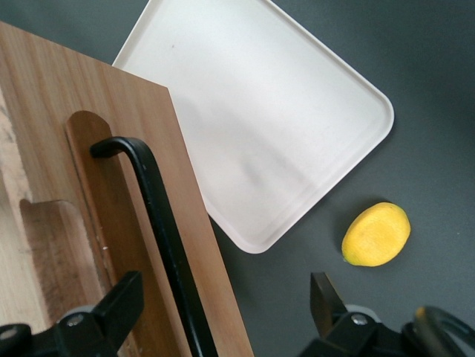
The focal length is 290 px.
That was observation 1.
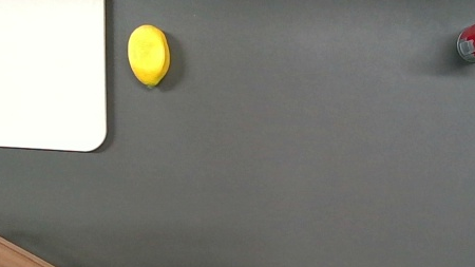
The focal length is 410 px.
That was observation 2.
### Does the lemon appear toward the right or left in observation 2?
Left.

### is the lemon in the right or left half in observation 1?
Right.

